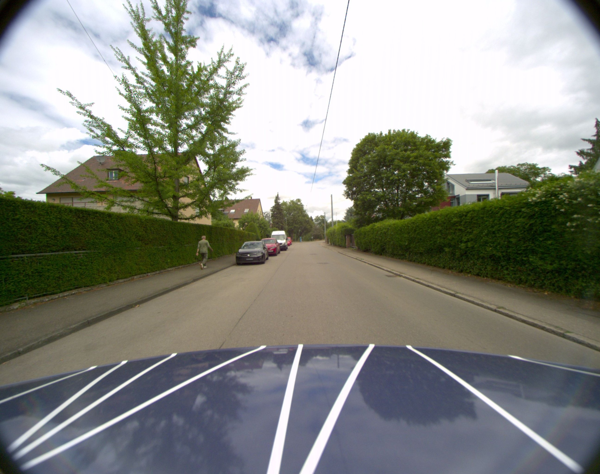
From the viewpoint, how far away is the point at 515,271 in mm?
5667

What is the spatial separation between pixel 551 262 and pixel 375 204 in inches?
554

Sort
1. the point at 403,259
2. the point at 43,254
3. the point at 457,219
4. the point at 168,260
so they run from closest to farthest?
the point at 43,254, the point at 457,219, the point at 168,260, the point at 403,259

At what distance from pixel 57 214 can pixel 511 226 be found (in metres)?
11.5

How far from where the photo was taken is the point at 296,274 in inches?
376

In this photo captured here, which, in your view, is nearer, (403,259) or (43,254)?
(43,254)

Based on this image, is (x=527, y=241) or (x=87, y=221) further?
(x=87, y=221)

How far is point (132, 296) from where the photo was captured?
242 inches

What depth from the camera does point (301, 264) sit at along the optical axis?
13.3 m

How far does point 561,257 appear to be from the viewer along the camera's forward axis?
14.7 ft

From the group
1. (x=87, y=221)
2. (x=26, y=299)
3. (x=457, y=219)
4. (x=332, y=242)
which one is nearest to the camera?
(x=26, y=299)

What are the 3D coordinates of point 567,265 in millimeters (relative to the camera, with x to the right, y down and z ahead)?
(5616, 546, 4439)

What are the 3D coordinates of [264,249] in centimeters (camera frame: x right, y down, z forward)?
(-243, 69, 1383)

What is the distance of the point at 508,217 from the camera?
5.46 meters

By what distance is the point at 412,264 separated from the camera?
11.1 metres

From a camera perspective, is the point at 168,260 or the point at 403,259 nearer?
the point at 168,260

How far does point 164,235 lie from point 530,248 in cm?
1245

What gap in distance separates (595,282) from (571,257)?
0.56m

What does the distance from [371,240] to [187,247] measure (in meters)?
12.8

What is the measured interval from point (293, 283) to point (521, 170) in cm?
7297

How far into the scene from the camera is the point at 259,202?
175 feet

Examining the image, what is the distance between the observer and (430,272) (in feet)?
30.4

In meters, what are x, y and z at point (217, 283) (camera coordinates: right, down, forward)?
(-3.29, 1.74, 8.27)
